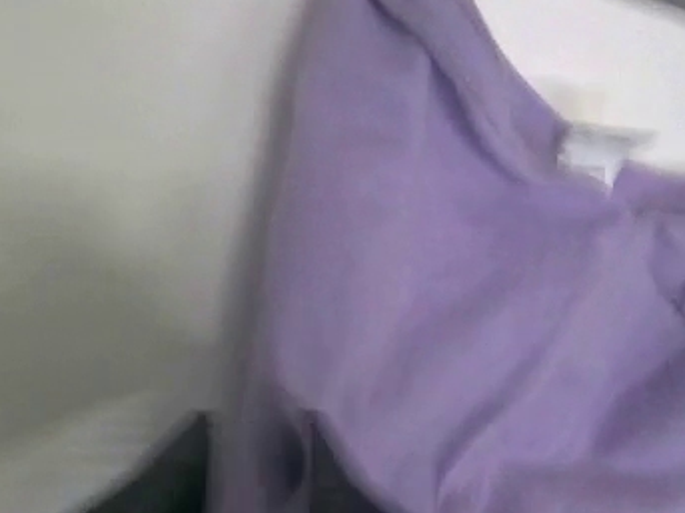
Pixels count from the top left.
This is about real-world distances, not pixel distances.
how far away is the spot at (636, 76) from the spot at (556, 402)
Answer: Roughly 9.9 centimeters
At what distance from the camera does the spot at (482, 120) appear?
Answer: Roughly 17.6 centimeters
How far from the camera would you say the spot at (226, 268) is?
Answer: Roughly 16.1 centimeters
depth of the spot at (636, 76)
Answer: Roughly 23.9 centimeters
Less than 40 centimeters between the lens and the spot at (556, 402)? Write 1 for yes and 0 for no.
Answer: 1
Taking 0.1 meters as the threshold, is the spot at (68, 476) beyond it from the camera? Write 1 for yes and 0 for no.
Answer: 1
